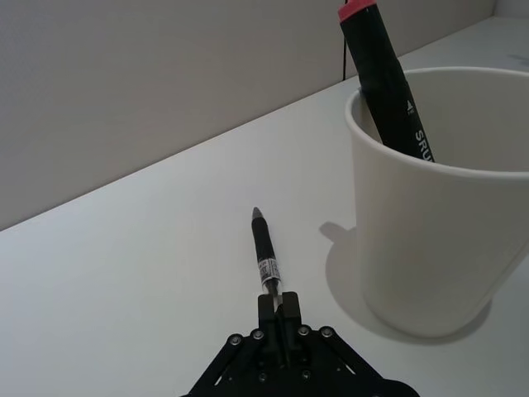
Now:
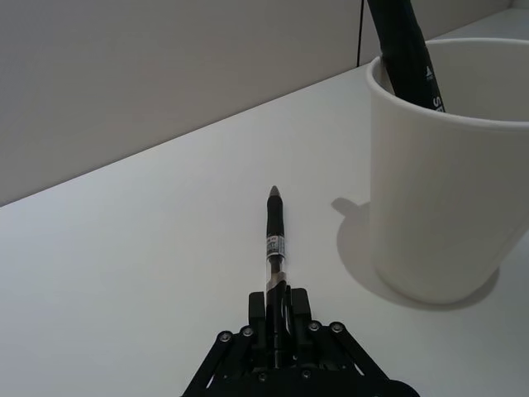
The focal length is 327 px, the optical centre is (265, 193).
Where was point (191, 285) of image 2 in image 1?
[174, 319]
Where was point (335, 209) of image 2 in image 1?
[323, 235]
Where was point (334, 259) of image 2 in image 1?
[321, 288]
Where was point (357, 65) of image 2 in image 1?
[343, 79]
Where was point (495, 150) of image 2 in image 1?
[476, 200]
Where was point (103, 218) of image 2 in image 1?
[85, 247]
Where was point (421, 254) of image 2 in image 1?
[408, 291]
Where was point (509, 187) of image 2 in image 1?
[493, 233]
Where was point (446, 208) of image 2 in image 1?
[430, 251]
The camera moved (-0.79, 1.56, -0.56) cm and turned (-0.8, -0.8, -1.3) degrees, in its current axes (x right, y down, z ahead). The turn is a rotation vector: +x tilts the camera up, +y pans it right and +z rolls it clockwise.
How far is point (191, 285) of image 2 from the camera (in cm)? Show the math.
Same point in image 1: (174, 319)
Lens distortion: small
With the camera's turn undone = (174, 319) rotated by (0.8, 0.8, 1.3) degrees = (177, 311)
Parallax in y = 311 - 285 = 26 px
Pixels from centre = 311 - 193 = 118 px
Depth = (focal length * move down - pixels from centre * move ahead) / parallax = (327 * 1.56 - 118 * (-0.56)) / 26 = (510.12 - (-66.08)) / 26 = 576.2 / 26 = 22.2 cm
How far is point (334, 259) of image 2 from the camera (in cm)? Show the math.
Same point in image 1: (321, 288)
Lens distortion: small
With the camera's turn undone = (321, 288) rotated by (0.8, 0.8, 1.3) degrees = (323, 285)
Parallax in y = 285 - 259 = 26 px
Pixels from centre = 285 - 193 = 92 px
Depth = (focal length * move down - pixels from centre * move ahead) / parallax = (327 * 1.56 - 92 * (-0.56)) / 26 = (510.12 - (-51.52)) / 26 = 561.64 / 26 = 21.6 cm
